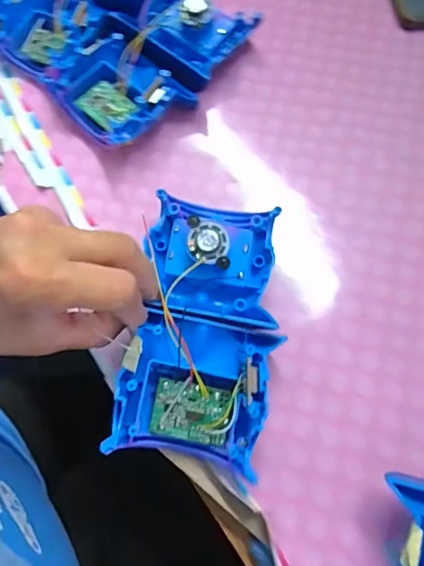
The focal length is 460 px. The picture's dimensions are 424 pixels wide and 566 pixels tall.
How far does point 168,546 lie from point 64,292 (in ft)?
0.906

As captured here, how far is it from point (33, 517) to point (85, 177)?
241 mm

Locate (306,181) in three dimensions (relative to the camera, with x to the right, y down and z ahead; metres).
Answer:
(0.070, -0.076, 0.339)

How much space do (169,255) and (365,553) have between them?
0.649 feet

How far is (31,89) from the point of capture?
1.184 ft

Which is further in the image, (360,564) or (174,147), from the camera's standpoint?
(174,147)

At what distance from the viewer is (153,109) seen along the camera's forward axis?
0.323 meters

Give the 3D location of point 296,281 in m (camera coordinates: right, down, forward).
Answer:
(0.056, -0.002, 0.312)

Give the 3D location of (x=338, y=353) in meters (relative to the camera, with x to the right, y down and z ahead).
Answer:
(0.080, 0.044, 0.304)

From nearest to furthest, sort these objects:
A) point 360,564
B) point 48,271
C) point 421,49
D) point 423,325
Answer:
1. point 48,271
2. point 360,564
3. point 423,325
4. point 421,49

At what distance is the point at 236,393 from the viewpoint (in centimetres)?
26.3

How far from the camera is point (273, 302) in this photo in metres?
0.307

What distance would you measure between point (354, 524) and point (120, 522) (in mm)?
215

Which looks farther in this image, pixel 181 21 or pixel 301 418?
pixel 181 21

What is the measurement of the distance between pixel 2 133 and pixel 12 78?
0.053m

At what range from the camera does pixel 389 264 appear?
0.321 metres

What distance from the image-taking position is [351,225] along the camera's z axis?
0.329 meters

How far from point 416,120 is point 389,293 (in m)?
0.148

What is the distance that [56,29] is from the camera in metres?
0.357

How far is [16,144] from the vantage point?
34.9 cm

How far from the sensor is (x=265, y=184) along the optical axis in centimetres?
33.7

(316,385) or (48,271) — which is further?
(316,385)

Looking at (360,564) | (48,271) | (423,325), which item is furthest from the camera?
(423,325)
